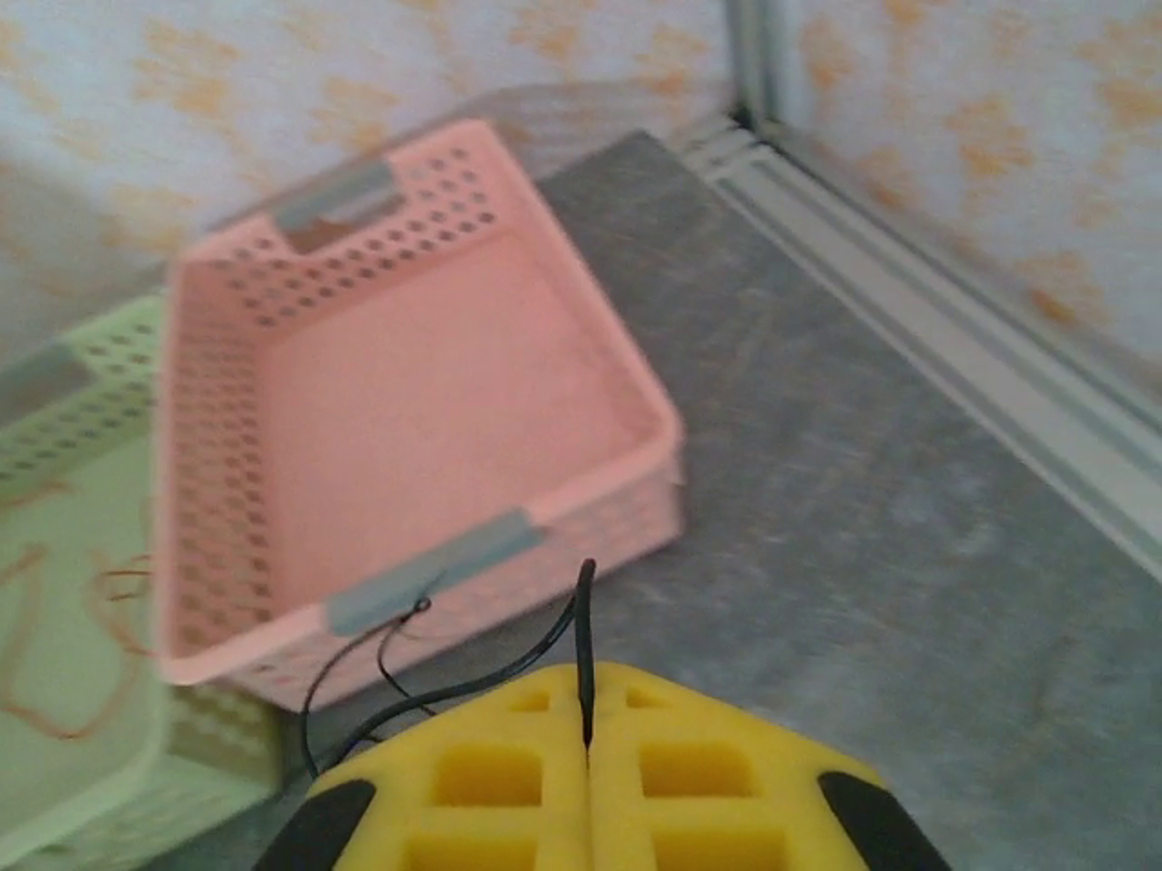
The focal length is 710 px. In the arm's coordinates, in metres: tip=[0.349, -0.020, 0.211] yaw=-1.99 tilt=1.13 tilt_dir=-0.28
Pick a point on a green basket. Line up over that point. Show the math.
Green basket: pixel (175, 761)
Going straight down, the gripper lands at: (739, 865)
Error right in the picture: about -0.183 m
Error up in the picture: about 0.028 m
Picture right, in the arm's axes = (cos(yaw), sin(yaw)) = (cos(-1.99), sin(-1.99)) = (-0.407, -0.913)
Picture up, in the arm's axes = (-sin(yaw), cos(yaw)) = (0.913, -0.407)
Move = error right * picture right + error up * picture up = -0.183 * (-0.407, -0.913) + 0.028 * (0.913, -0.407) = (0.100, 0.156) m
Goal = tip + move = (0.349, -0.020) + (0.100, 0.156) = (0.449, 0.136) m
Length of the move = sqrt(0.100^2 + 0.156^2) = 0.185 m
Lined up before the move (within 0.02 m)? 0.185 >= 0.02, so no
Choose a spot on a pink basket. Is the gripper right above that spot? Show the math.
Pink basket: pixel (413, 407)
Going straight down, the gripper lands at: (739, 865)
Error right in the picture: about -0.158 m
Error up in the picture: about 0.232 m
Picture right, in the arm's axes = (cos(yaw), sin(yaw)) = (cos(-1.99), sin(-1.99)) = (-0.407, -0.913)
Picture up, in the arm's axes = (-sin(yaw), cos(yaw)) = (0.913, -0.407)
Move = error right * picture right + error up * picture up = -0.158 * (-0.407, -0.913) + 0.232 * (0.913, -0.407) = (0.276, 0.050) m
Goal = tip + move = (0.349, -0.020) + (0.276, 0.050) = (0.625, 0.030) m
Length of the move = sqrt(0.276^2 + 0.050^2) = 0.280 m
Lined up (within 0.02 m)? 0.280 >= 0.02, so no
